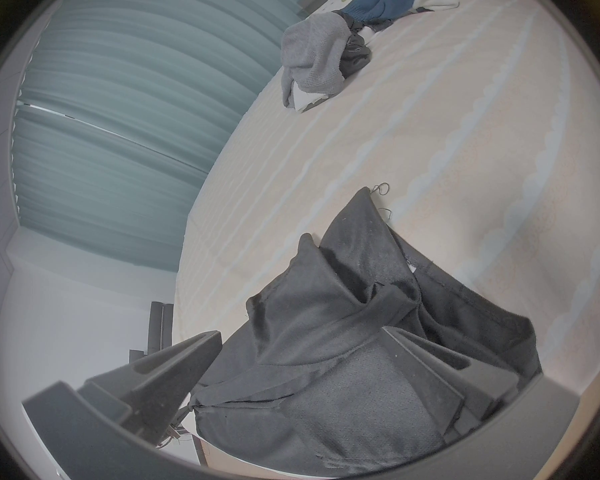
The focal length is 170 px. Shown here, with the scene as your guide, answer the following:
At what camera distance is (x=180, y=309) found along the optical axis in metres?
0.64

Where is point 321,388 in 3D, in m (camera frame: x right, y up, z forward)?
(0.019, -0.126, 0.117)

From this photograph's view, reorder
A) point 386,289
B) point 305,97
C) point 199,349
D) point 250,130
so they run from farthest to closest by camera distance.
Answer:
point 250,130 > point 305,97 > point 386,289 > point 199,349

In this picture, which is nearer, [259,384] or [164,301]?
[259,384]

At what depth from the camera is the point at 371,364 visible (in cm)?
10.1

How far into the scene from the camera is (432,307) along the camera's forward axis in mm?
91

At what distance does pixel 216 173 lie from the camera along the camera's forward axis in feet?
2.91

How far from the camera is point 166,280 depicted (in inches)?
77.41

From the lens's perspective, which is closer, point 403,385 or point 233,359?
point 403,385

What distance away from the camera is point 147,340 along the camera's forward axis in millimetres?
1421

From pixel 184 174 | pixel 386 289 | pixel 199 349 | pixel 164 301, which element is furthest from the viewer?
pixel 164 301

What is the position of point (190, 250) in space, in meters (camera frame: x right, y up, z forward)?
(-0.530, -0.047, 0.754)

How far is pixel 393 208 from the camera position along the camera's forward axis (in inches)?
5.52

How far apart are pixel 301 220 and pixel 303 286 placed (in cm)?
9.3

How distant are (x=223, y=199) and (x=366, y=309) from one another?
55.7 cm

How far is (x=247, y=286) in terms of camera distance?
0.27 meters

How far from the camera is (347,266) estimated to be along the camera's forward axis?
143mm

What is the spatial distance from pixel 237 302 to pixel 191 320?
0.35 metres

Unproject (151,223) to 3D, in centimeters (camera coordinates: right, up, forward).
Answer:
(-158.2, 19.0, 149.1)

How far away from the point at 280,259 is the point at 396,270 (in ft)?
0.49

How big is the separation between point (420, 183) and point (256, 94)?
4.913 feet

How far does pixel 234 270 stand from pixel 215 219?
11.59 inches

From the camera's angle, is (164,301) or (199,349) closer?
(199,349)
